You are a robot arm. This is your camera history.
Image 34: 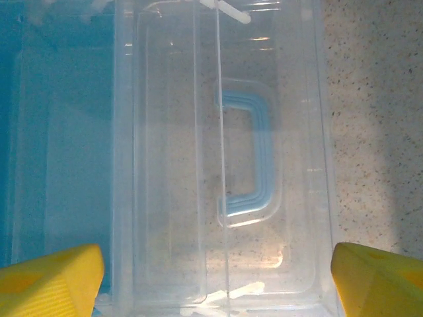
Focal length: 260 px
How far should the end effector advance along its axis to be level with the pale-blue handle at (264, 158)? Close to 18.2 centimeters.
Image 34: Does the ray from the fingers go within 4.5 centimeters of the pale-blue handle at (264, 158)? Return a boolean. false
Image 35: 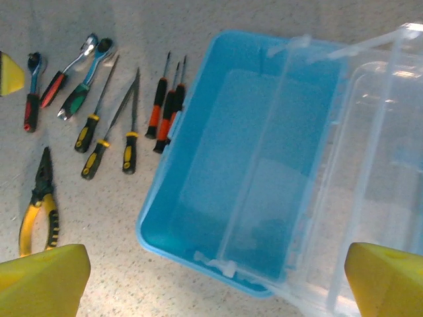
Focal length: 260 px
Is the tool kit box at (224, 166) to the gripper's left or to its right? The answer is right.
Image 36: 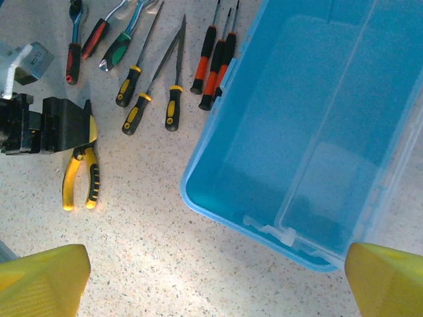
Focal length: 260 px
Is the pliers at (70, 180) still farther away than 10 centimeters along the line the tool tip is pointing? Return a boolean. true
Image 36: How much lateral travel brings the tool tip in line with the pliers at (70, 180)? For the pliers at (70, 180): 20.6 centimeters left.
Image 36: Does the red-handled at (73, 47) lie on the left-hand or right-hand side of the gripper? Left for the red-handled at (73, 47).
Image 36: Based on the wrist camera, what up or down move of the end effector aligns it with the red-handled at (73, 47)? You need 5.5 centimeters up.
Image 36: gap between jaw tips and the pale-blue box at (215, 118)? Estimated at 17.5 centimeters.
